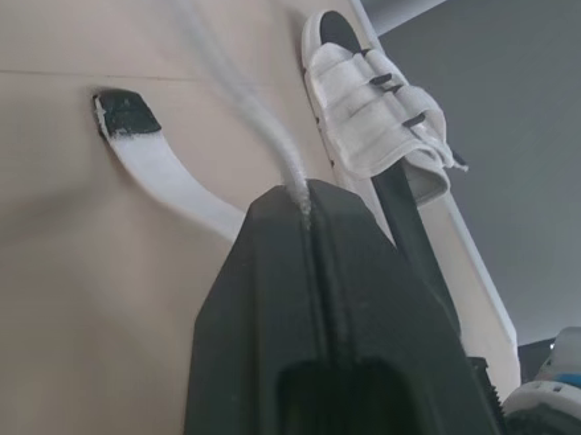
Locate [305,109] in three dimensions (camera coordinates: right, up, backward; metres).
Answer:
(0.011, 0.080, -0.381)

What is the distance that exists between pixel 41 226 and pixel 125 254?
0.029 meters

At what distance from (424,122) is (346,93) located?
5.8cm

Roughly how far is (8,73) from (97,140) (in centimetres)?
3.4

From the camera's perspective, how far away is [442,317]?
0.066 meters

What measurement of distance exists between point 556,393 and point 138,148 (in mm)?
219

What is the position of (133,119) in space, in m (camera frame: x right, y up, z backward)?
(-0.055, 0.035, -0.179)

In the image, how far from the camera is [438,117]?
37.9 centimetres

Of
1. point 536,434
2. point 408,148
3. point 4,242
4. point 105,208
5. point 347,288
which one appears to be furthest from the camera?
point 408,148

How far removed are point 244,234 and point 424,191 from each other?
379 mm

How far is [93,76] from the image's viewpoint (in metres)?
0.177

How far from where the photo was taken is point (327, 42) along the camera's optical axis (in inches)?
15.40

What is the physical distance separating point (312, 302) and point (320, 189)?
0.024 m

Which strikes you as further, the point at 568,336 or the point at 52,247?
the point at 568,336

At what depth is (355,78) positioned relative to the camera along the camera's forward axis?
371 millimetres

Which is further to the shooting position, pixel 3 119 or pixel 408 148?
pixel 408 148

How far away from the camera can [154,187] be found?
174 mm

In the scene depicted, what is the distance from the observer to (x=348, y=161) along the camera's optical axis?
14.42 inches

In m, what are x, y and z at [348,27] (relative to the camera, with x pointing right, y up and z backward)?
(0.049, 0.162, -0.437)

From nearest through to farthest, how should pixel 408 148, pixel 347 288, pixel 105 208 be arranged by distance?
1. pixel 347 288
2. pixel 105 208
3. pixel 408 148

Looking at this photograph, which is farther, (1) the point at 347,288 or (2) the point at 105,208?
(2) the point at 105,208

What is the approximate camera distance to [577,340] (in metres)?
0.298

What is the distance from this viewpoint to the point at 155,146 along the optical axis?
18.4 cm
